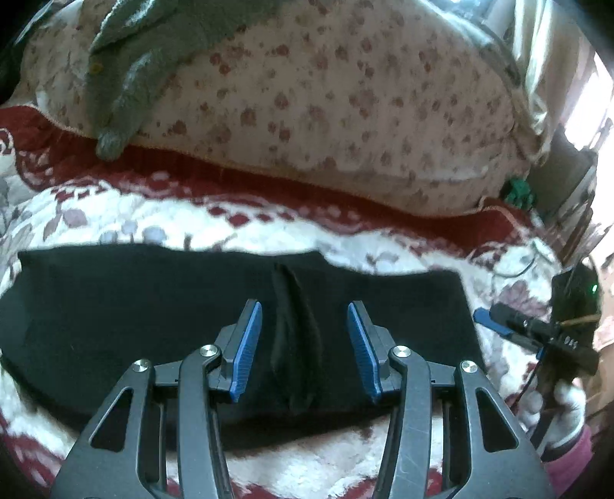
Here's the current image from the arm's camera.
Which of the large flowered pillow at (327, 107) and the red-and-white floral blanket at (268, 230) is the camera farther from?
The large flowered pillow
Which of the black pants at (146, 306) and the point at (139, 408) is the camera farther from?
The black pants at (146, 306)
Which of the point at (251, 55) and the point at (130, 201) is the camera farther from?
The point at (251, 55)
